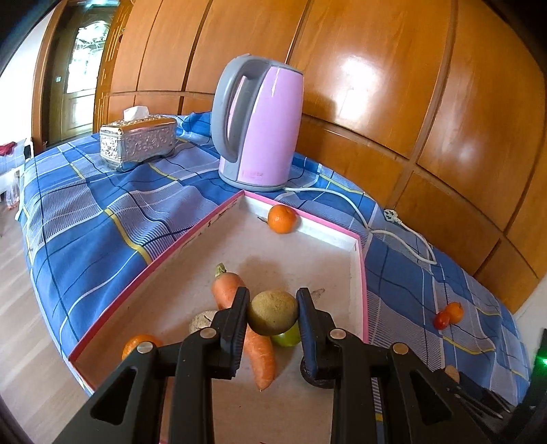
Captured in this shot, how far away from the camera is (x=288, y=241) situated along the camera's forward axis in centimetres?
28.0

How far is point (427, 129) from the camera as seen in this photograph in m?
0.350

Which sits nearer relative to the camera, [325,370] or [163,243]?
[325,370]

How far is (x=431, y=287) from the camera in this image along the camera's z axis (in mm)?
300

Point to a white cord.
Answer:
(393, 232)

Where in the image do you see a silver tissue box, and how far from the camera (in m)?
(137, 142), 0.340 m

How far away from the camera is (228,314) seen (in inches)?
3.53

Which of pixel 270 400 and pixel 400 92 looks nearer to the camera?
pixel 270 400

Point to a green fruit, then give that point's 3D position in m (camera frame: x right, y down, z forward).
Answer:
(288, 337), at (0.013, 0.075, 0.145)

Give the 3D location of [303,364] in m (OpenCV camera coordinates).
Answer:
(0.025, 0.100, 0.143)

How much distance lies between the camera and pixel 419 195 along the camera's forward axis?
431 millimetres

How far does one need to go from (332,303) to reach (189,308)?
145 millimetres

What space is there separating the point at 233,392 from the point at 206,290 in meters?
0.097

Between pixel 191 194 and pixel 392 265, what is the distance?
1.142 feet

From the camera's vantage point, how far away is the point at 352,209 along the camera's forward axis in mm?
447

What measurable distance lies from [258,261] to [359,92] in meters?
0.467

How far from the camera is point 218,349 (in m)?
0.071

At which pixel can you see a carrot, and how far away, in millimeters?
(259, 352), 134 millimeters

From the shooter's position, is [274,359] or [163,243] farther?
[163,243]

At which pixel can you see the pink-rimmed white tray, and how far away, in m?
[359,270], 0.229 m

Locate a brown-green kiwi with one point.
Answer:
(272, 311)

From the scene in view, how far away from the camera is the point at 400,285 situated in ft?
0.913

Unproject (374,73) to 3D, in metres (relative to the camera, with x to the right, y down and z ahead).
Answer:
(0.249, -0.397, 0.343)
